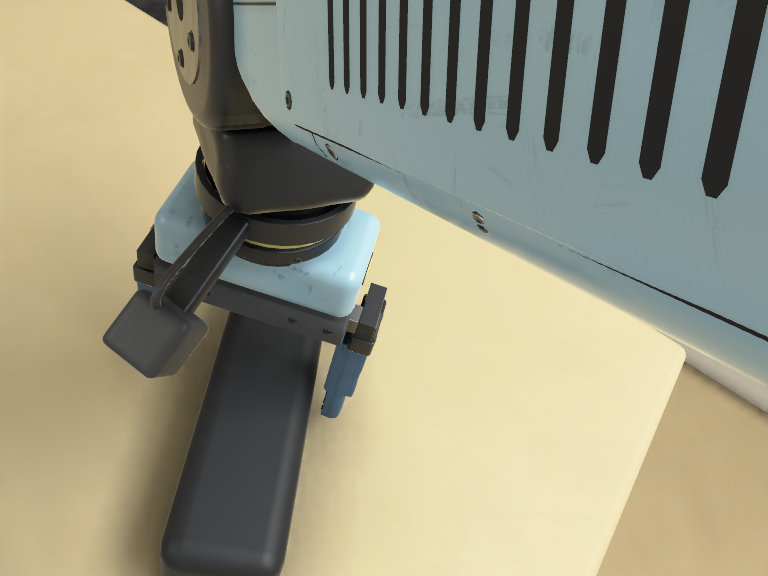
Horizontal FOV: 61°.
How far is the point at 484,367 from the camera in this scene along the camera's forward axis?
18.61 inches

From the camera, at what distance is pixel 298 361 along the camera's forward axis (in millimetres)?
381

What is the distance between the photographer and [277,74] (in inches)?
6.06

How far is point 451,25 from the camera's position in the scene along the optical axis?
86 mm

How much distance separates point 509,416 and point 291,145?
0.919 feet

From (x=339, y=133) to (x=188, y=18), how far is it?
105 mm

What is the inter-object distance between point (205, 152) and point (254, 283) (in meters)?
0.07

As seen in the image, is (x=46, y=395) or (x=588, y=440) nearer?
(x=46, y=395)

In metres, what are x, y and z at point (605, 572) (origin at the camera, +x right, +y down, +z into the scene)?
(0.391, 0.502, 1.159)

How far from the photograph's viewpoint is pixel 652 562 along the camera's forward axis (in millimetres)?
1192

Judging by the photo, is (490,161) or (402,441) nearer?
(490,161)

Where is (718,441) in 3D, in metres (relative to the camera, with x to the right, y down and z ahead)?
(0.715, 0.328, 1.404)

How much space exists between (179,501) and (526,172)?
0.960 ft

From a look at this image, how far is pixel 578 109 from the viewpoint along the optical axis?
0.07m

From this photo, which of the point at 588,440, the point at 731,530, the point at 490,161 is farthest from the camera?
the point at 731,530

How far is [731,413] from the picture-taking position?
1.46 metres

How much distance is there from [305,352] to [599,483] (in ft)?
0.70

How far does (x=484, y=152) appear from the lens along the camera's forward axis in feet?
0.28

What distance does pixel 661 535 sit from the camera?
4.037 ft

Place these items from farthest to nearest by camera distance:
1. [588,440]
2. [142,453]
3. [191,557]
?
[588,440], [142,453], [191,557]

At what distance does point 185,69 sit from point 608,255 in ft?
0.61

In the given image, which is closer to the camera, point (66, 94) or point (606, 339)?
point (606, 339)

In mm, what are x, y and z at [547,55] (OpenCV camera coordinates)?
(18, -25, 71)
